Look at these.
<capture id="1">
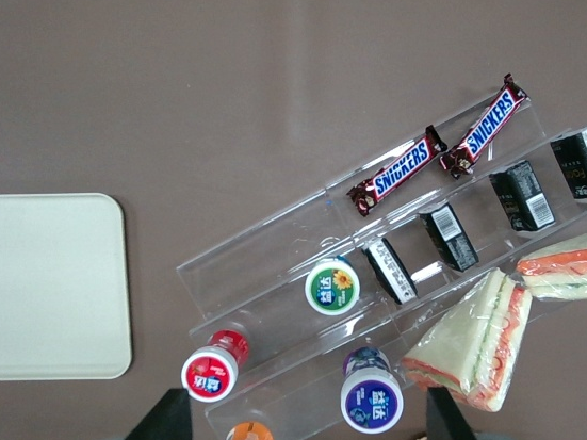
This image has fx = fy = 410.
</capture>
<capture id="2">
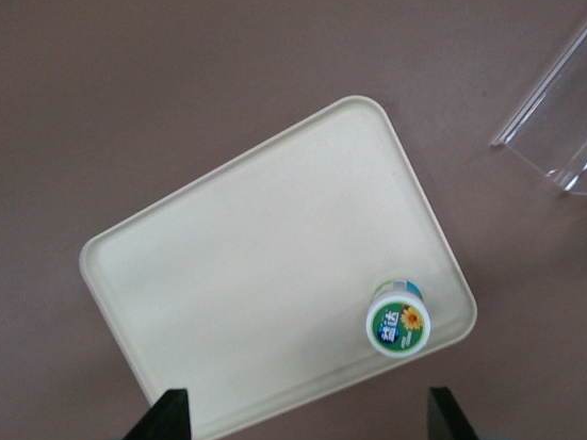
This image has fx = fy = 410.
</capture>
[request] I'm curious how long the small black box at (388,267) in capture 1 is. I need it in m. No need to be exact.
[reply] 0.07 metres
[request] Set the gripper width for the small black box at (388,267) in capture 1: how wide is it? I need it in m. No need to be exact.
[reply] 0.03 metres
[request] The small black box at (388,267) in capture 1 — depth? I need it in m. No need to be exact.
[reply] 0.43 metres
